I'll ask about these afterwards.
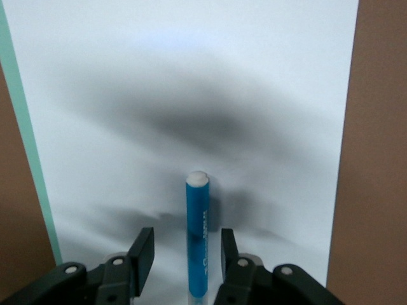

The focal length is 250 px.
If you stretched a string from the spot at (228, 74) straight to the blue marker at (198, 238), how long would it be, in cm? approximately 11.4 centimetres
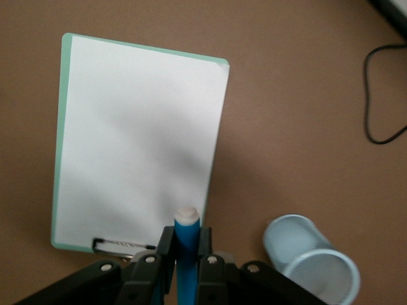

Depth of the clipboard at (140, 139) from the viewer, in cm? approximately 34.4 centimetres
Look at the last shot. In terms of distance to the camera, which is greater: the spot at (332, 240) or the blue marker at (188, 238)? the spot at (332, 240)
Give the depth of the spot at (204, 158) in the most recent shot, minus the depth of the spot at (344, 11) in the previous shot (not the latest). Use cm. 20.6 centimetres
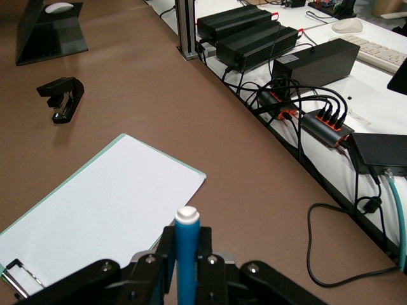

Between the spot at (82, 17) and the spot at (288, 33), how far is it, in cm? approximately 83.4 centimetres
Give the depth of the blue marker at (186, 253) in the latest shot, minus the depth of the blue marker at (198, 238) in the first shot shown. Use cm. -2.6 centimetres
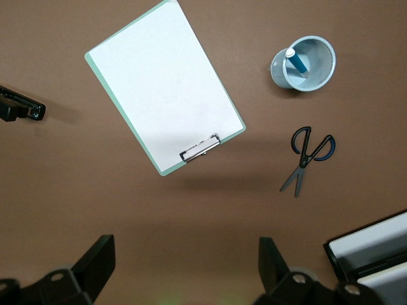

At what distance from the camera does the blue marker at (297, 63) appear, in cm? approximately 43.4 centimetres
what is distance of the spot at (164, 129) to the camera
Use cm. approximately 54.2 centimetres
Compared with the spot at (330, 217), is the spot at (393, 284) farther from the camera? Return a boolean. false
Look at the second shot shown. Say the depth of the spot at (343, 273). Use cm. approximately 29.9 centimetres
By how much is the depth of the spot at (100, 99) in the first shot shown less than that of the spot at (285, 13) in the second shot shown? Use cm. 15.6 centimetres
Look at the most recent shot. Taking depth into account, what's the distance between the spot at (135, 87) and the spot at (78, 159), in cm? approximately 21.4 centimetres
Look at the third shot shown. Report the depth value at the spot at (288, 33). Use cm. approximately 74.9 centimetres
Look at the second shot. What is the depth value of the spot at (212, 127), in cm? approximately 34.1 centimetres
